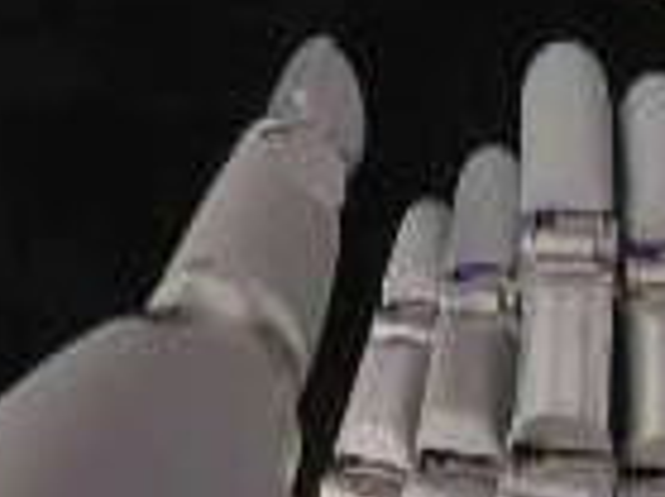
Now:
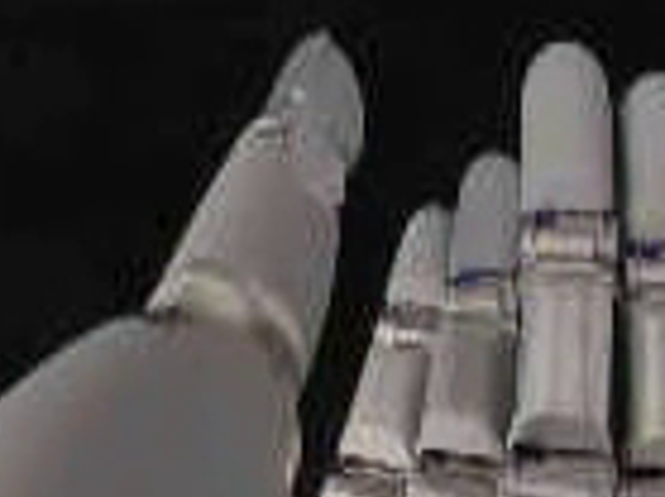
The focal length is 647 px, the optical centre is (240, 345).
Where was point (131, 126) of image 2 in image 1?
[137, 110]
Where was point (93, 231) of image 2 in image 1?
[100, 212]
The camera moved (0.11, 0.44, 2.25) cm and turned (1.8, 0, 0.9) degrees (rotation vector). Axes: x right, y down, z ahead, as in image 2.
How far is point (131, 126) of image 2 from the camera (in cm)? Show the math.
Match in image 1: (137, 110)
Lens distortion: too large to triangulate
Depth ≈ 66.2 cm
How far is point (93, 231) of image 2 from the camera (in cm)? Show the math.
Match in image 1: (100, 212)
Lens distortion: too large to triangulate
Depth ≈ 64.4 cm
